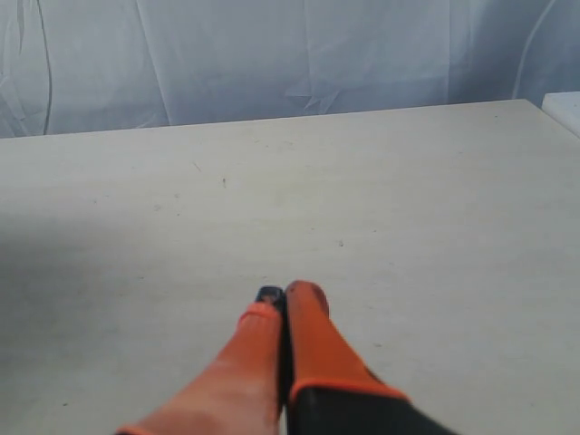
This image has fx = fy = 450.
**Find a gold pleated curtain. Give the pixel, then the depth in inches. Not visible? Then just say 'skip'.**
skip

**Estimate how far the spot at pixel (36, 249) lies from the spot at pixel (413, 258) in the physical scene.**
14.4 inches.

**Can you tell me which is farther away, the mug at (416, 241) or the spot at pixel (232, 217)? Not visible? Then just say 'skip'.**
skip

